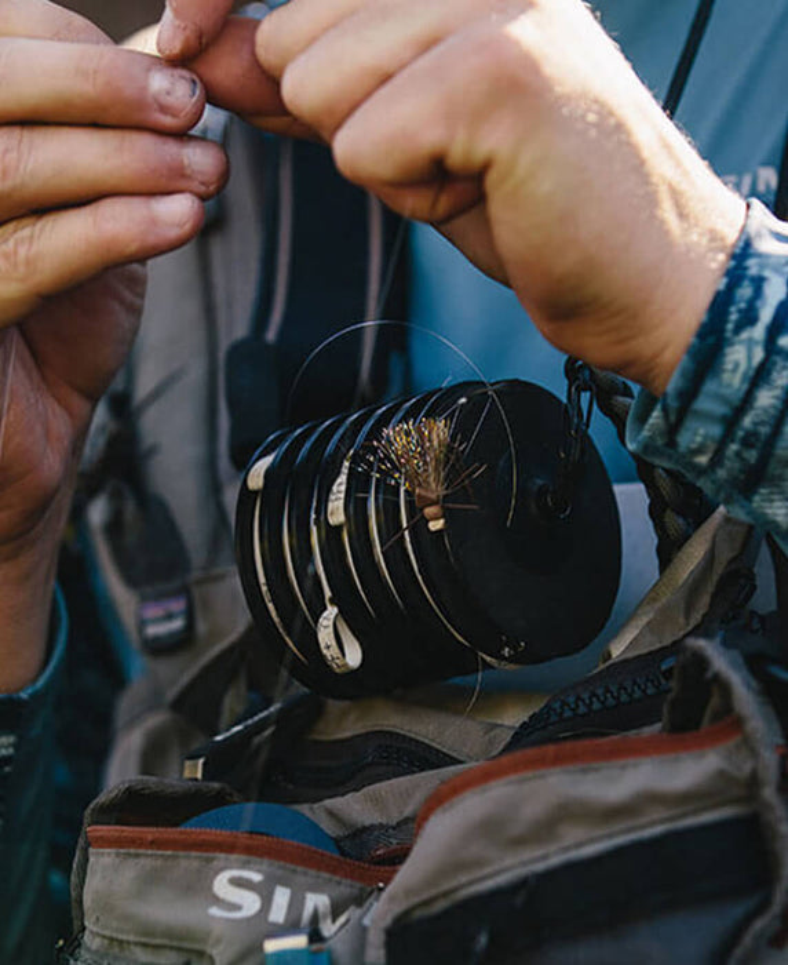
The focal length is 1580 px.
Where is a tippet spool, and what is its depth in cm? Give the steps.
Position in the image: (426, 541)
Edge pixels: (241, 568), (616, 513)
Span in pixels = √((616 - 241)² + (568 - 513)²) = 379 px
Physical span ≈ 10.5 cm
Distance from the camera = focal length × physical span / span in pixels = 1580 × 10.5 / 379 = 43.8 cm
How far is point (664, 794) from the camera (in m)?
0.327
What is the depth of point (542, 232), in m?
0.350
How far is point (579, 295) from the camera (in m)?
0.360
